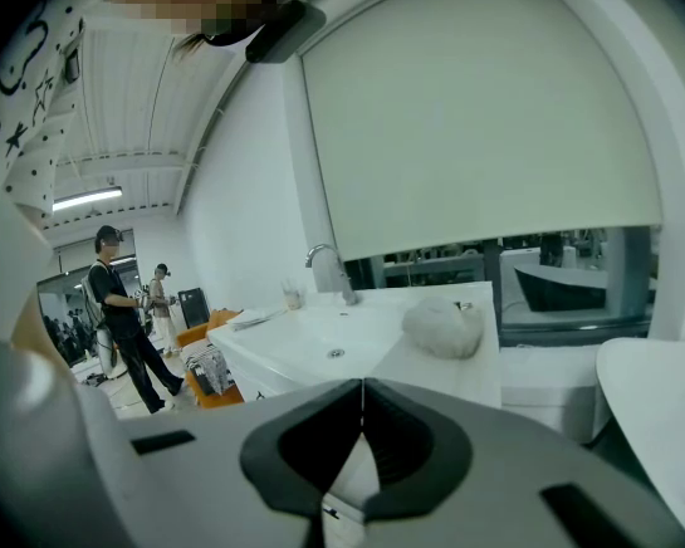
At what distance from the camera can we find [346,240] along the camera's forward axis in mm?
1021

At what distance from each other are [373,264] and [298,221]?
25.28 inches

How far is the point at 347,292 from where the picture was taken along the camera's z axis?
70.6 centimetres

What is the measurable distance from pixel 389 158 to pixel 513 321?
1.071 metres

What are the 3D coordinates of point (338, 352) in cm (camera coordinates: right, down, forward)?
(-1.8, 29.3, 67.8)

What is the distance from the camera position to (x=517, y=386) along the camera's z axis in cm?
47.1

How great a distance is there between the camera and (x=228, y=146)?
1.363 meters

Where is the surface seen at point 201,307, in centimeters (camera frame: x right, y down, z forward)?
(-253.7, 56.9, 302.8)

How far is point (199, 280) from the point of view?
283.1cm

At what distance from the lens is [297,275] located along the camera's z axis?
104.6 centimetres

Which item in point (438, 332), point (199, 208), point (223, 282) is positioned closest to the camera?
point (438, 332)

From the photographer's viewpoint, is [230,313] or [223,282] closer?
[230,313]

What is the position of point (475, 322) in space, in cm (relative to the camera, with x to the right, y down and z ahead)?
(25.9, 9.4, 31.1)

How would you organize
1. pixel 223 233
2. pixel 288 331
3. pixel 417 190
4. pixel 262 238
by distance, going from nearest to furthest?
pixel 417 190 < pixel 288 331 < pixel 262 238 < pixel 223 233

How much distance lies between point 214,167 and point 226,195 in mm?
516

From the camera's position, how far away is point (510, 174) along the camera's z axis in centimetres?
48.5

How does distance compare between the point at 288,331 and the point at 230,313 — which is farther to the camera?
the point at 230,313

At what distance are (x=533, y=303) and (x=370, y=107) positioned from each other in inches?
63.39

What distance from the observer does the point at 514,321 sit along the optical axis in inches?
30.73

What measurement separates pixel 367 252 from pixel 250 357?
2.329ft

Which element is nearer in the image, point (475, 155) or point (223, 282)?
point (475, 155)

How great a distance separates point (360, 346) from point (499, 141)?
3.057 feet

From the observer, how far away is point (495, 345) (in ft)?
0.817
